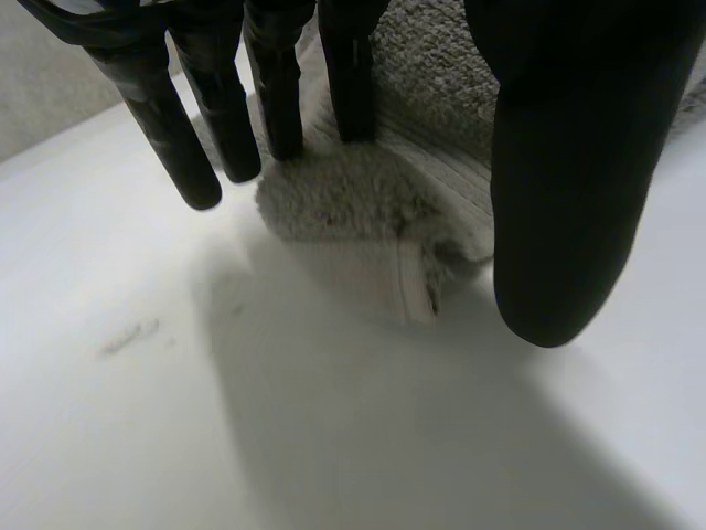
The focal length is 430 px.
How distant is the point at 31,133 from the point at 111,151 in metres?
0.267

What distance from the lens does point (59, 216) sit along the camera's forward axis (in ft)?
1.134

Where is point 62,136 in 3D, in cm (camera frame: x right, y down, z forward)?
(-38.9, -17.7, 57.2)

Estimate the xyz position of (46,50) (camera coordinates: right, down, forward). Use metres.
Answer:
(-0.401, -0.286, 0.561)

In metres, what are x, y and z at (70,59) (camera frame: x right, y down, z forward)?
(-0.380, -0.281, 0.574)

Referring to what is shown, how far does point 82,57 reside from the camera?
57.8 cm

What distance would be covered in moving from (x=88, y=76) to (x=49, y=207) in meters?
0.321

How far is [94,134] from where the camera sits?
1.709 feet

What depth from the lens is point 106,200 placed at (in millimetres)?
336

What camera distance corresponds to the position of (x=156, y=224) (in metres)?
0.293

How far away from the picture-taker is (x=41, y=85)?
1.891 feet

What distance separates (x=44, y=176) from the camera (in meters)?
0.455

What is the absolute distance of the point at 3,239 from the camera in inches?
13.51

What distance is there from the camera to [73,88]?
0.592m
